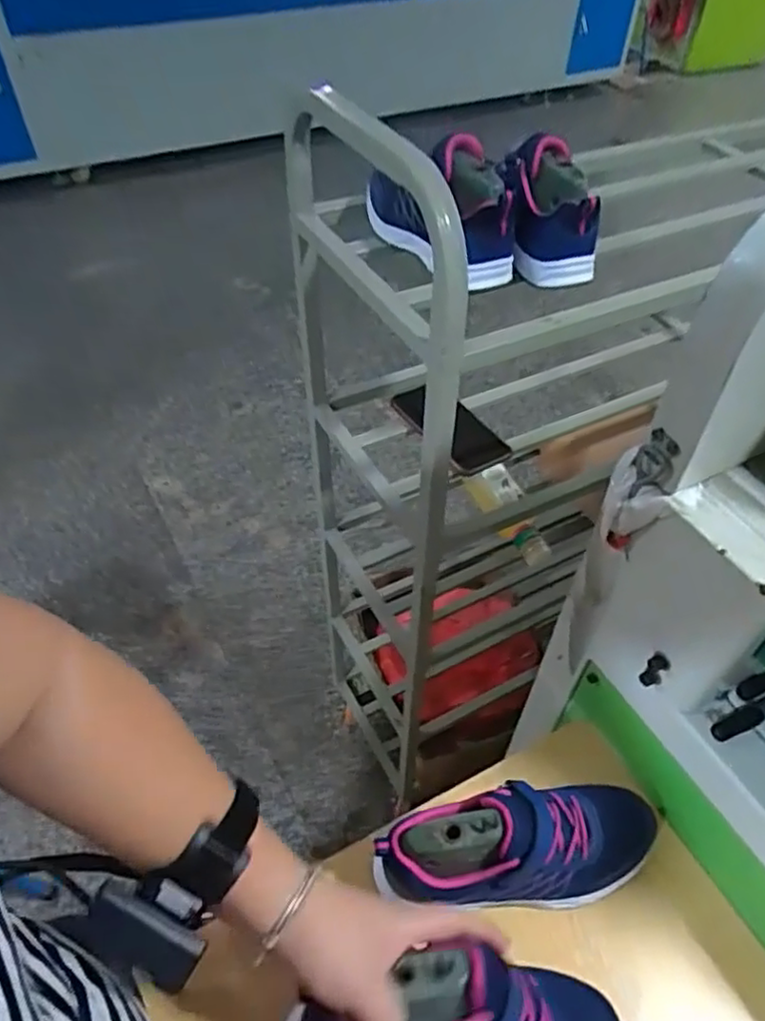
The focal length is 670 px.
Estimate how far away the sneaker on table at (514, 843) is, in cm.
55.3
